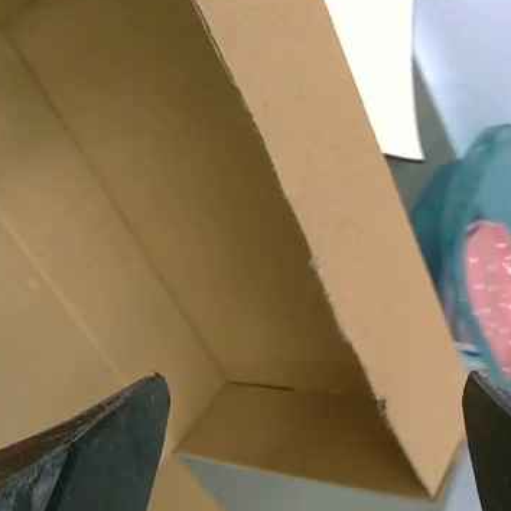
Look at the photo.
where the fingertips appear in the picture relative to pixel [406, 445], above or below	above
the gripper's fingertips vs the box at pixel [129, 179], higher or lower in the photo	lower
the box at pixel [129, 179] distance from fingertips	20.8 cm
